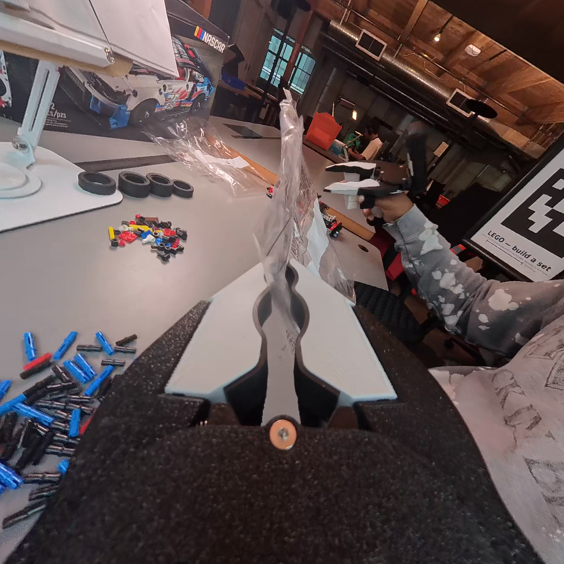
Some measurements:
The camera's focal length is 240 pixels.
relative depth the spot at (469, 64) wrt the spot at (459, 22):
69 cm.
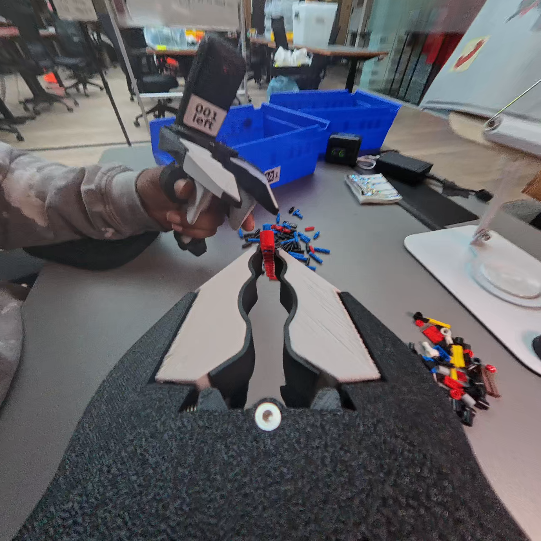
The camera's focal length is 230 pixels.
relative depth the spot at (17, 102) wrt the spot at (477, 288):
314 cm.
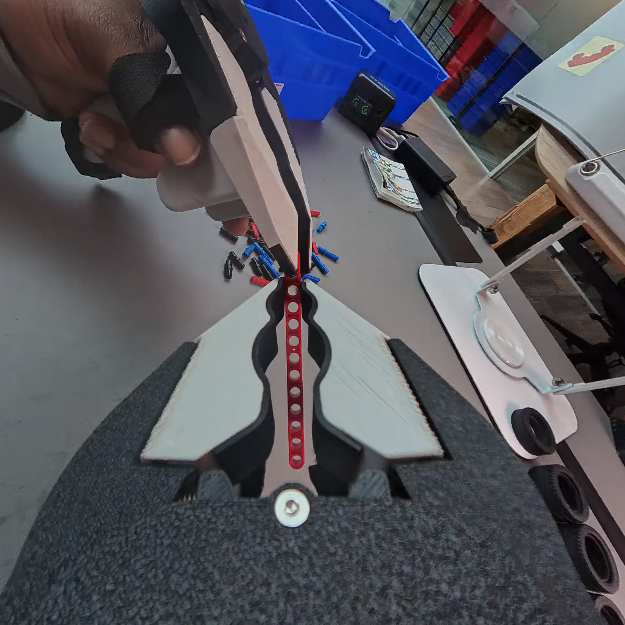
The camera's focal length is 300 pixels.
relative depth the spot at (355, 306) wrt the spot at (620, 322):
-119 cm.
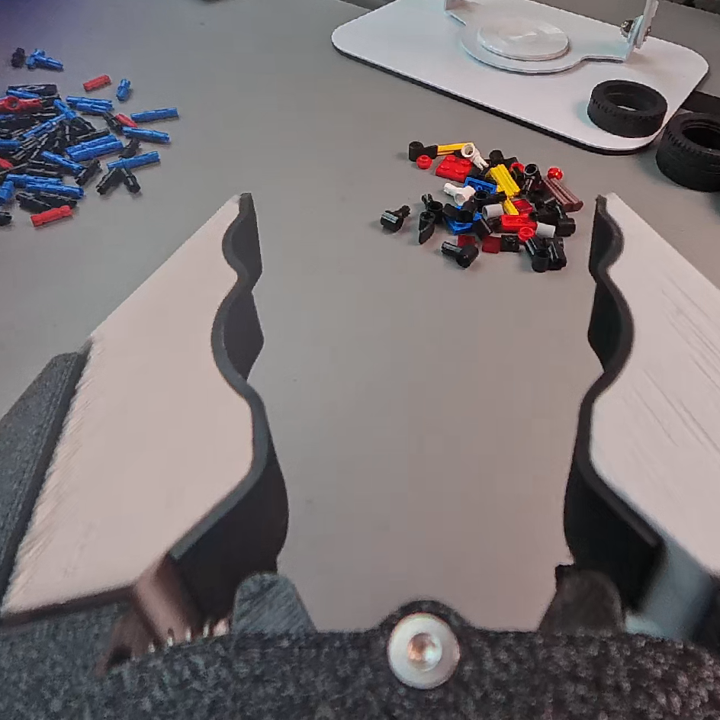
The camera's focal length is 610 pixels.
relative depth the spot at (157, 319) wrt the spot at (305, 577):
-9 cm.
